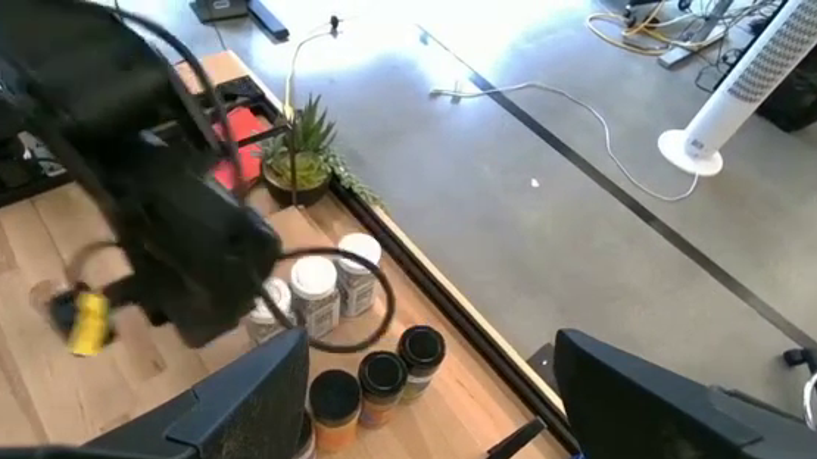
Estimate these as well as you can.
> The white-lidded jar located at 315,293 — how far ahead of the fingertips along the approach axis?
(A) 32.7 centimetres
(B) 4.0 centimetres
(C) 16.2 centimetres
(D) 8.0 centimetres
(A)
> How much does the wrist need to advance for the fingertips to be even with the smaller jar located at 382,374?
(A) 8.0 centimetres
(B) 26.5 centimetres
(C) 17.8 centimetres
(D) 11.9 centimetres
(B)
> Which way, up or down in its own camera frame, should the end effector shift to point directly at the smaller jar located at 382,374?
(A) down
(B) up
(A)
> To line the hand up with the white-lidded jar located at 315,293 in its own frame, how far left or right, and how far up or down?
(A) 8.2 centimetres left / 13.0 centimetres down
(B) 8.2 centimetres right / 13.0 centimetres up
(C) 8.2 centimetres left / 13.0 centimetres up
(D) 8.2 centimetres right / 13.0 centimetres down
(A)
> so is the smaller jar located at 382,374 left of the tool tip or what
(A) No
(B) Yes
(B)
